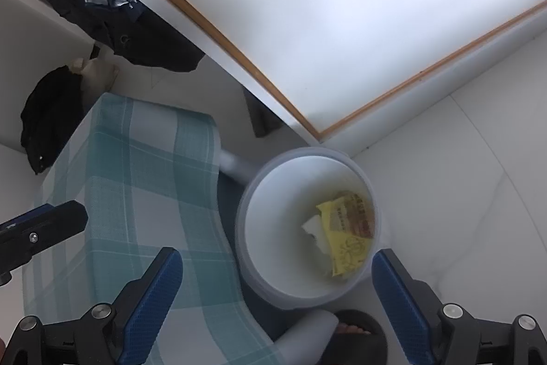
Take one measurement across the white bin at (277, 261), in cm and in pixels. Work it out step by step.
Physical span ≈ 20.2 cm
Edges: (297, 149), (319, 305)
Span in pixels = sqrt((319 - 297)^2 + (305 - 149)^2) = 158 px
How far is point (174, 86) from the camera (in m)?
1.037
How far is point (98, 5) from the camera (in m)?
0.259
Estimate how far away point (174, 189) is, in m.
0.367
